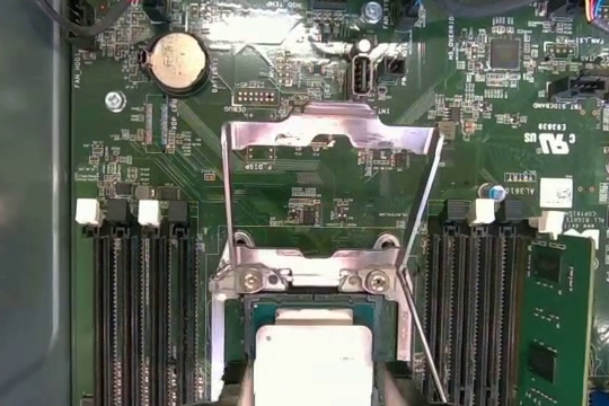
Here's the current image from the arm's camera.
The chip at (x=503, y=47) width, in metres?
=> Approx. 0.011 metres.
